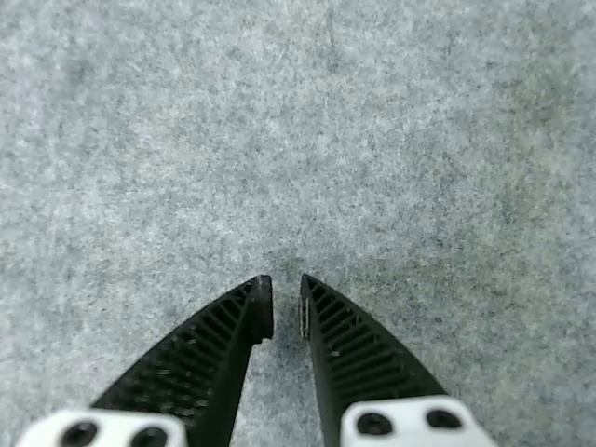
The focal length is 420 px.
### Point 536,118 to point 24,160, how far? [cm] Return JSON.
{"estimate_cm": 16.2}

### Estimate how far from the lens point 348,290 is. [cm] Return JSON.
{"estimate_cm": 12.8}

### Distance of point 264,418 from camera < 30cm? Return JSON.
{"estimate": true}

